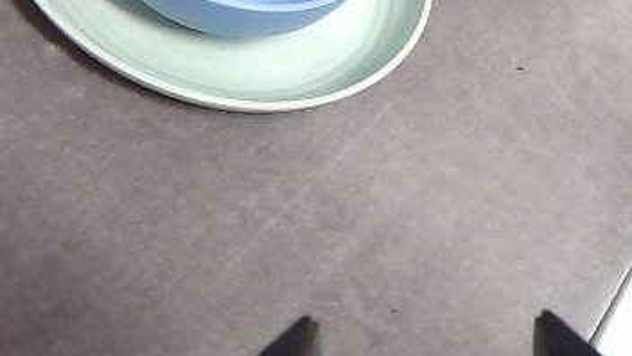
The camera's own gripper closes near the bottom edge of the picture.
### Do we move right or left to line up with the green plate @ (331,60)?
Left, judging by the image.

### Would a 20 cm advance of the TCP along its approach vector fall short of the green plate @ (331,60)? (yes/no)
Yes

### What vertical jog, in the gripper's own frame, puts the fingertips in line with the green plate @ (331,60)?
Move the gripper 3.0 cm down.

